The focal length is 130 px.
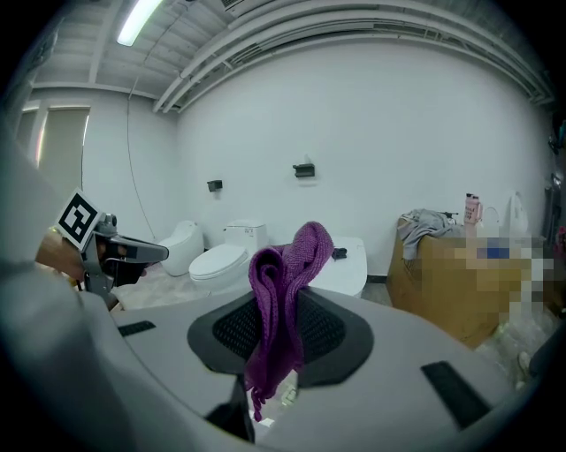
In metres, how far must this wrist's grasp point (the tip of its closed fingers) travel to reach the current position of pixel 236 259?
0.900

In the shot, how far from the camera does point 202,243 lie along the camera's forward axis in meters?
1.689

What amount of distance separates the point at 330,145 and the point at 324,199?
474mm

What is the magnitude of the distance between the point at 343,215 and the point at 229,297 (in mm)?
1172

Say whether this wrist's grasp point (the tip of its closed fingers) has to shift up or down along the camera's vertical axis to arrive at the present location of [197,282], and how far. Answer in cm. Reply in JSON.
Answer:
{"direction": "down", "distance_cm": 33.8}

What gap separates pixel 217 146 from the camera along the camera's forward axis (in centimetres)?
142.6

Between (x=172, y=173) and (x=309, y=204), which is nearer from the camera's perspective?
(x=309, y=204)

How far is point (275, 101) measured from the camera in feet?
3.437

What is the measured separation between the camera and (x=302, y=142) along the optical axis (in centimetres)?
107.5

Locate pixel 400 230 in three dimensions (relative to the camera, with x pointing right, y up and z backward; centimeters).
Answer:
(80.4, -4.9, -76.3)

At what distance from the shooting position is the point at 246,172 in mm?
1364

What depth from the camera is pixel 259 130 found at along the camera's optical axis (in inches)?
46.79

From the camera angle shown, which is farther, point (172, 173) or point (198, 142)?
point (172, 173)

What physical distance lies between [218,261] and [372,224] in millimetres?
1256

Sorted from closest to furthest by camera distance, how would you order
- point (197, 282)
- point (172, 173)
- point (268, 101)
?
point (197, 282) → point (268, 101) → point (172, 173)

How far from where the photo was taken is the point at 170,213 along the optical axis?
1.831 m

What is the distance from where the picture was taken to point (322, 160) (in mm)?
1055

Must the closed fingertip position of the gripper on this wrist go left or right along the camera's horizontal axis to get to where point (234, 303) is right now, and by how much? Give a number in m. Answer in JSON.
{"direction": "left", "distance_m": 0.022}

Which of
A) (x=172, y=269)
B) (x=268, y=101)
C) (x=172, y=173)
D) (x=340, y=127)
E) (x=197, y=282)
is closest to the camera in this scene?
(x=197, y=282)

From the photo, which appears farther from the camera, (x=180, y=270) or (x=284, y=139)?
(x=180, y=270)

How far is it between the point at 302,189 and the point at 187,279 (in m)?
1.647

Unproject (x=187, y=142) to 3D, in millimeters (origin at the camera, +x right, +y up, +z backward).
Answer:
(-1531, 1275, -1622)

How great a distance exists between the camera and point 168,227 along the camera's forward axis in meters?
1.817

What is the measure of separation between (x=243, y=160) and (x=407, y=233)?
159.8cm

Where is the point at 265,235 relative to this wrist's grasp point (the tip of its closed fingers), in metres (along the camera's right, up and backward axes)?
(-0.171, -0.054, -1.122)

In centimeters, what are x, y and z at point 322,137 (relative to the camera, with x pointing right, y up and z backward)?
(31.9, 74.0, -100.2)

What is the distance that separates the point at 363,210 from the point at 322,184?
42.1 cm
